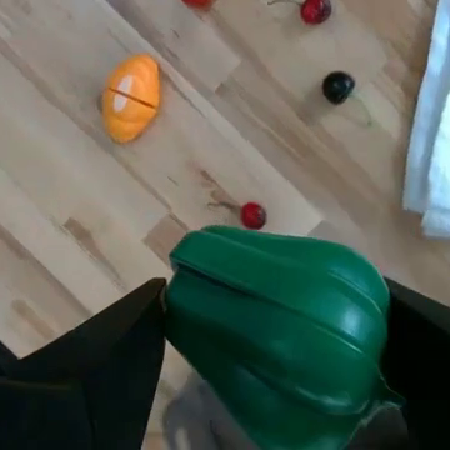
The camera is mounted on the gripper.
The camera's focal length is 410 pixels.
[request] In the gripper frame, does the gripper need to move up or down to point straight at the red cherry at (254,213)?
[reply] down
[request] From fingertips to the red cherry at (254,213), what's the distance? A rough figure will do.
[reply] 24 cm
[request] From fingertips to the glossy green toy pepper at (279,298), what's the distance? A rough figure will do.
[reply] 3 cm
